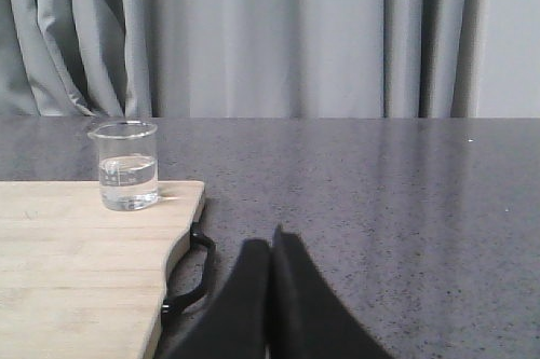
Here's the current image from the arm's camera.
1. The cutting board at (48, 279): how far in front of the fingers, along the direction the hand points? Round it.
The approach depth from the fingertips to the cutting board at (48, 279) is about 16 centimetres.
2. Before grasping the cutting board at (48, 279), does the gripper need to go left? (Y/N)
Y
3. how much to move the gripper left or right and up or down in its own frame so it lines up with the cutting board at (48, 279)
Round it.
Aligning the claw with the cutting board at (48, 279) in the tool frame takes 13 centimetres to the left and 12 centimetres down.
